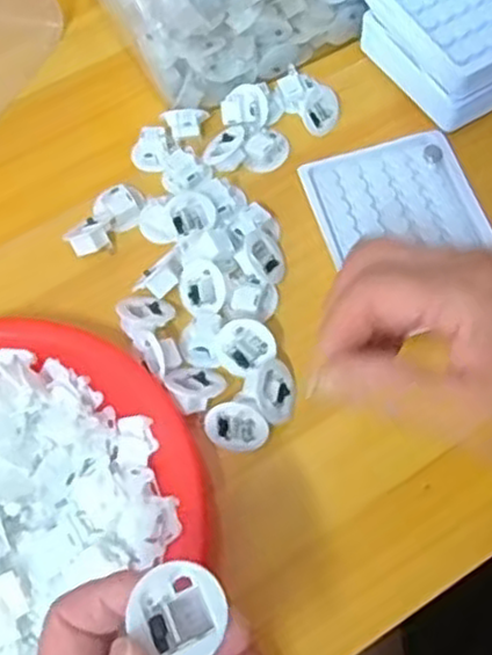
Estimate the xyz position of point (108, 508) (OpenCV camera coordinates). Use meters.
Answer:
(-0.067, 0.087, 0.393)

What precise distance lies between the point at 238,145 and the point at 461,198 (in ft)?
0.472

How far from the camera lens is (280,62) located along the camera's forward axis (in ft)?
1.627

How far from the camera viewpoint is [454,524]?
0.394 m

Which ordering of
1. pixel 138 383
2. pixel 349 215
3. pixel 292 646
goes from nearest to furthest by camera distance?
pixel 292 646, pixel 138 383, pixel 349 215

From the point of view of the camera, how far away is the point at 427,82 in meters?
0.458

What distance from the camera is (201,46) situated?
18.13 inches

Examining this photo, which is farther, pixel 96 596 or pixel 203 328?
pixel 203 328

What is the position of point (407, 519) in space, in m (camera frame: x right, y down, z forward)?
(0.081, 0.095, 0.397)

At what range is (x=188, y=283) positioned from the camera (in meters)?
0.446

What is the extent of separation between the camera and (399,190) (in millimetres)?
465

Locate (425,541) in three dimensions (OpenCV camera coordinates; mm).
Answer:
(89, 104, 393)

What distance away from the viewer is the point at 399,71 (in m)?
0.478

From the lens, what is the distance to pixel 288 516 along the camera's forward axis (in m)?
0.400

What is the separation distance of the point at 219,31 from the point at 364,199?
142 millimetres

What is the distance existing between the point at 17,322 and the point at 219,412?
0.126 m

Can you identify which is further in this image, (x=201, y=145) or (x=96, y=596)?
(x=201, y=145)

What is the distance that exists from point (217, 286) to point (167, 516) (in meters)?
0.124

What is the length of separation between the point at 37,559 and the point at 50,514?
0.022 m

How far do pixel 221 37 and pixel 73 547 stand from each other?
1.005 ft

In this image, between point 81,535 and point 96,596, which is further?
point 81,535

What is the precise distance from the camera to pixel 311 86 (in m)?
0.492

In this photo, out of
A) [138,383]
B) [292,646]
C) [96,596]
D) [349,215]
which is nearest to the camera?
[96,596]
